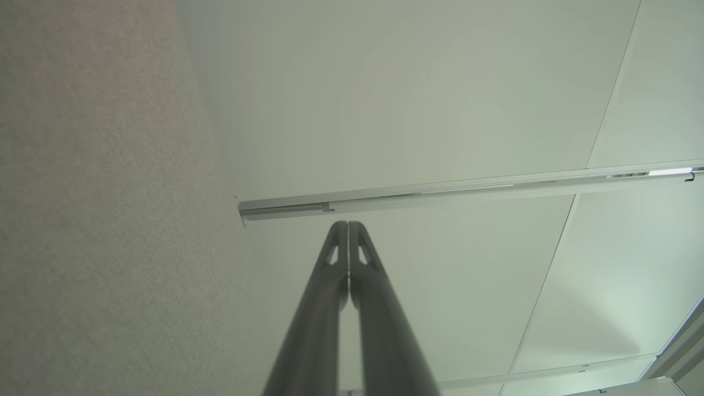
Operator: Please verify whether the lens is less than 20 inches from the spot at pixel 402,177.
Robot: No
Operator: Is the spot at pixel 441,236 or is the spot at pixel 104,138 the farther one from the camera? Reply in plain English.
Robot: For the spot at pixel 441,236 versus the spot at pixel 104,138, the deeper object is the spot at pixel 441,236.
Operator: Please report the distance between the lens and the spot at pixel 575,71. Round it. Reply in plain English.
Robot: The spot at pixel 575,71 appears at a camera distance of 23 inches.
Operator: Give me the range from the camera to the spot at pixel 151,167. Round it. Reply in plain English.
Robot: Measured from the camera, the spot at pixel 151,167 is 9 inches away.
Operator: Checking: how far is the spot at pixel 249,94 from the spot at pixel 402,177? Round it. Reply in plain English.
Robot: The Euclidean distance from the spot at pixel 249,94 to the spot at pixel 402,177 measures 16 inches.
